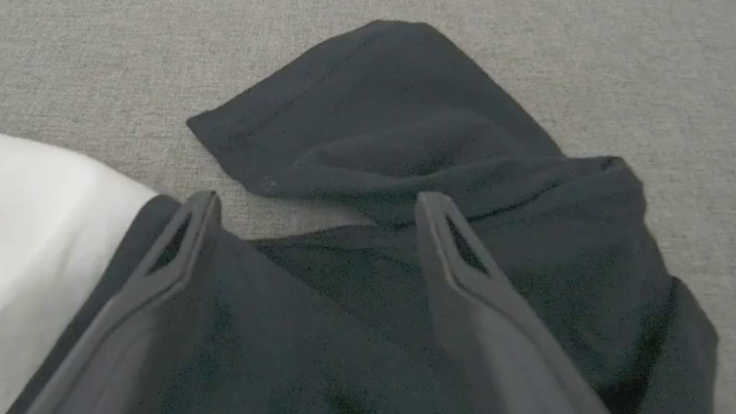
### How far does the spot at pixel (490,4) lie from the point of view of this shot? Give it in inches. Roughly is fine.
10in.

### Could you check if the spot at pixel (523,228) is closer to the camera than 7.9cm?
No.

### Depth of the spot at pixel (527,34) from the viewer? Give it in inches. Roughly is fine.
9in.

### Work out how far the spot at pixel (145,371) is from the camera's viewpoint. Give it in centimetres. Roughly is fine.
7cm.

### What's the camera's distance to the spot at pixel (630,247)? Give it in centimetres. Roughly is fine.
16cm.

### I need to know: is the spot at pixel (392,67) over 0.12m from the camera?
Yes.

